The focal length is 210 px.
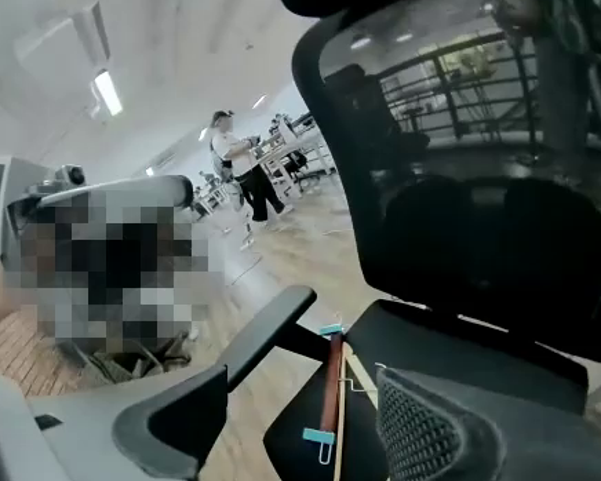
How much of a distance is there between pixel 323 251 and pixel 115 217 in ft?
5.436

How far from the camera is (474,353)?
0.875 feet

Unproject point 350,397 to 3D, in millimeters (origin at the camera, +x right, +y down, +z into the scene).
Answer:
(97, 295, 326)

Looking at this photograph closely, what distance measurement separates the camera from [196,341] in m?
1.644

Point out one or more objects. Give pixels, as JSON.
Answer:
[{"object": "hangers", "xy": [334, 404]}]

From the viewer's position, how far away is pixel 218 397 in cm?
6.7

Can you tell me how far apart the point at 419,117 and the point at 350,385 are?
0.457 meters

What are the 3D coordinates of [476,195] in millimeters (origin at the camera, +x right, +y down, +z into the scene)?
(211, -60, 211)

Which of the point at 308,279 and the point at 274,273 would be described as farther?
the point at 274,273

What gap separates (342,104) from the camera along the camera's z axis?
30.1 centimetres

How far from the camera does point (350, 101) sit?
290 mm

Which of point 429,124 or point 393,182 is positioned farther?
point 393,182

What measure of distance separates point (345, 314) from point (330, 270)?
44.5 cm

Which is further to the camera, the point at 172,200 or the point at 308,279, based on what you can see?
the point at 308,279

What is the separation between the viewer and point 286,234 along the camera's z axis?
247.7 centimetres

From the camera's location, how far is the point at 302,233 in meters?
2.265

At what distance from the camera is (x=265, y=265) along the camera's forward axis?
6.905ft

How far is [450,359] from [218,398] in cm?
39.7
